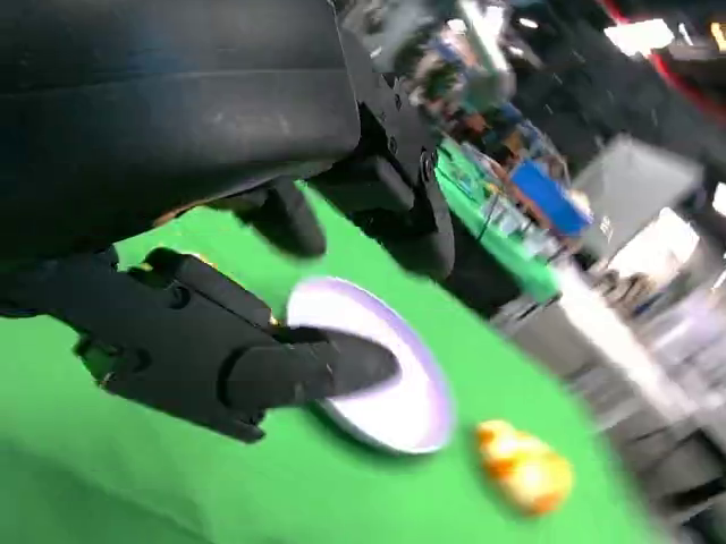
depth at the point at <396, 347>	0.49 meters
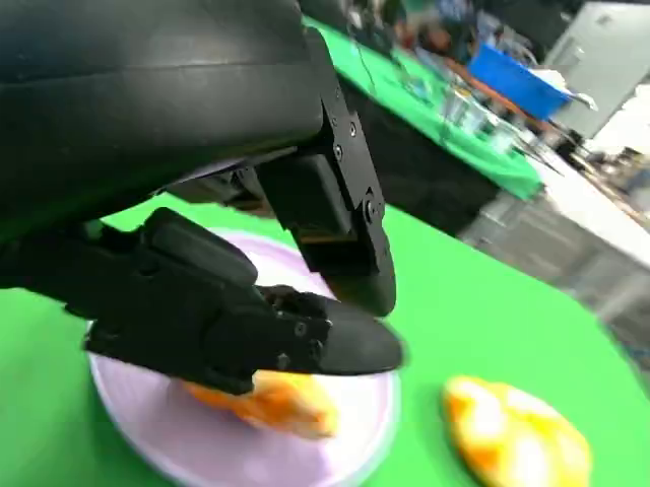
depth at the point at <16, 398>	0.19 meters
